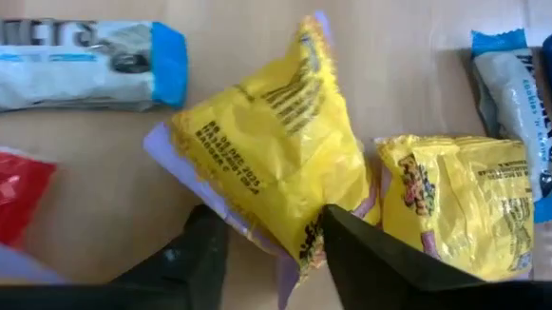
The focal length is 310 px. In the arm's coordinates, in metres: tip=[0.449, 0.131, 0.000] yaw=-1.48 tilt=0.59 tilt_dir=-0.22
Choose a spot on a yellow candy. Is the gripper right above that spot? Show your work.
Yellow candy: at (458, 203)
Spot straight below the gripper: (282, 221)
Gap right in the image: about 0.064 m
Gap up in the image: about 0.006 m
Image right, in the arm's axes = (cos(yaw), sin(yaw)) = (cos(-1.48), sin(-1.48)) = (0.091, -0.996)
Image up, in the arm's axes = (-sin(yaw), cos(yaw)) = (0.996, 0.091)
Move = gap right * image right + gap up * image up = 0.064 * (0.091, -0.996) + 0.006 * (0.996, 0.091) = (0.012, -0.063) m
Goal = tip + move = (0.449, 0.131) + (0.012, -0.063) = (0.461, 0.068) m
Distance to move = sqrt(0.012^2 + (-0.063)^2) = 0.064 m
Lined up (within 0.02 m)? 0.064 >= 0.02, so no
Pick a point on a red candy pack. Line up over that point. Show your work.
Red candy pack: at (0, 177)
Spot straight below the gripper: (282, 221)
Gap right in the image: about -0.086 m
Gap up in the image: about 0.012 m
Image right, in the arm's axes = (cos(yaw), sin(yaw)) = (cos(-1.48), sin(-1.48)) = (0.091, -0.996)
Image up, in the arm's axes = (-sin(yaw), cos(yaw)) = (0.996, 0.091)
Move = gap right * image right + gap up * image up = -0.086 * (0.091, -0.996) + 0.012 * (0.996, 0.091) = (0.004, 0.087) m
Goal = tip + move = (0.449, 0.131) + (0.004, 0.087) = (0.453, 0.218) m
Distance to move = sqrt(0.004^2 + 0.087^2) = 0.087 m
Lined up before the move (within 0.02 m)? 0.087 >= 0.02, so no
